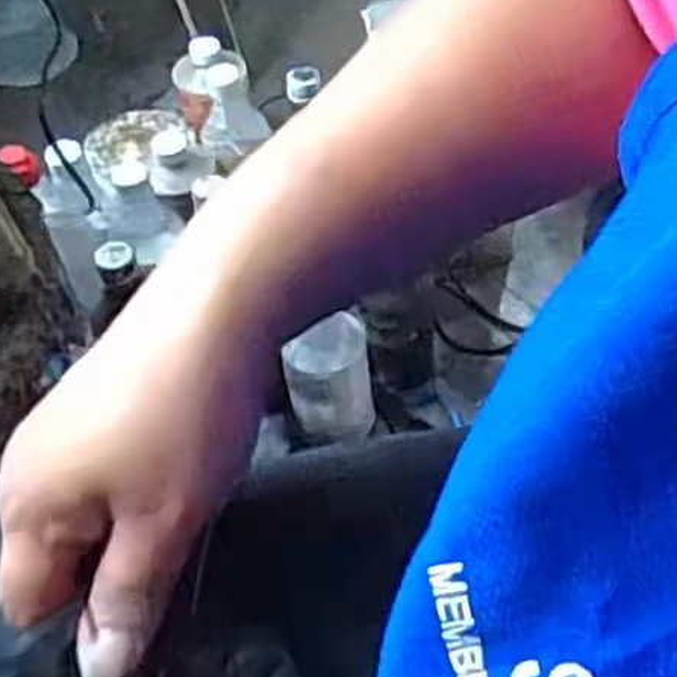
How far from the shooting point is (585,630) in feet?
0.64

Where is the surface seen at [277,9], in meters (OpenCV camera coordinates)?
(-0.078, -0.440, 1.385)

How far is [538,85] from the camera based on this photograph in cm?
34.6

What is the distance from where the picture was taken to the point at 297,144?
32.9 cm

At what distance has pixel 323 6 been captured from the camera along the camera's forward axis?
139.9 cm

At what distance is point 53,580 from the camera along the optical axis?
1.054 feet

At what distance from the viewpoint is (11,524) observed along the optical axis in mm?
320

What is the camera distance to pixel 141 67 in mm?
1255

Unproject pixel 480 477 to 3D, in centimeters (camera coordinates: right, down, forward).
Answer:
(2.7, 2.6, 19.4)

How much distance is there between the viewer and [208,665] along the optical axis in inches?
13.13

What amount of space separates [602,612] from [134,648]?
169mm

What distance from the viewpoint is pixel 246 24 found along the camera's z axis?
53.93 inches

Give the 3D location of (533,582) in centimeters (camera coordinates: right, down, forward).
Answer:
(3.7, 4.5, 19.4)
